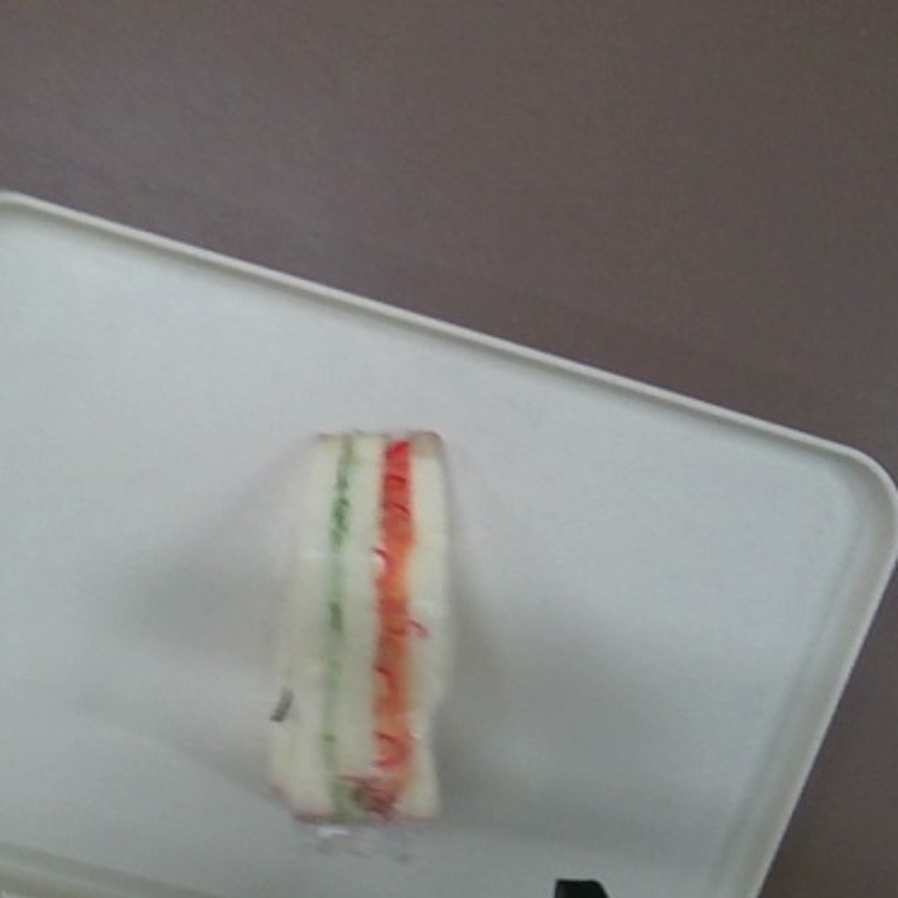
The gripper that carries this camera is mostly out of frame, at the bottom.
(1) Which way should I jog the tool to line it up with the tray at 109,392, left or right?
Solution: Left.
(2) Where along the depth axis is the tray at 109,392, counting from the camera? No need to be exact. Don't use digits.
Solution: Thirty-five centimetres.
(3) wrist cam says up or down from the tool axis for the tray at 109,392?
Solution: Up.
